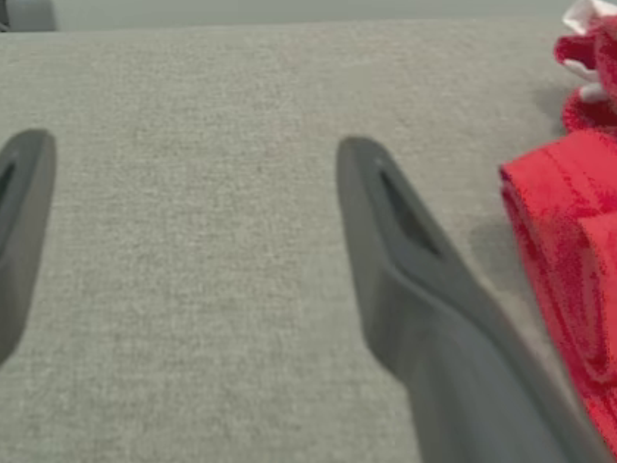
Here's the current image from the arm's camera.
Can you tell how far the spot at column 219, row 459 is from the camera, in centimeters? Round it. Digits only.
17
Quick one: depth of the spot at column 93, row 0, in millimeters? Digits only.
589
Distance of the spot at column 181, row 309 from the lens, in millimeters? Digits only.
201
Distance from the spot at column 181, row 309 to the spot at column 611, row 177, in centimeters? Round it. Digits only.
12
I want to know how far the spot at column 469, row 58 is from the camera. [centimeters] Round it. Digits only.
32
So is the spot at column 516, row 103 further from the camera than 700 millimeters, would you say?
No.
